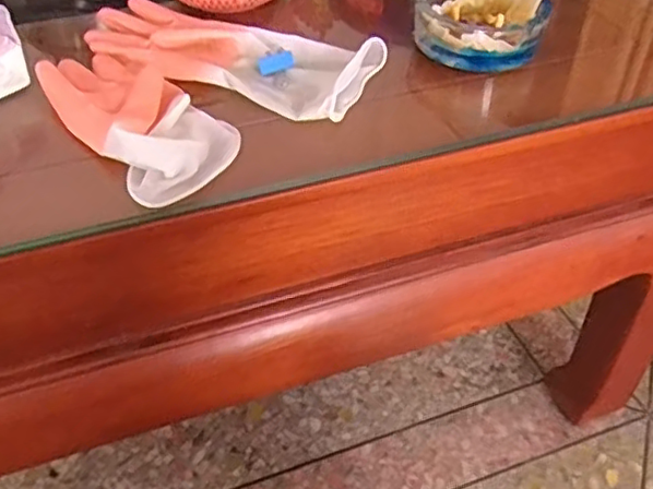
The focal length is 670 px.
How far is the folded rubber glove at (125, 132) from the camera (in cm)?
55.2
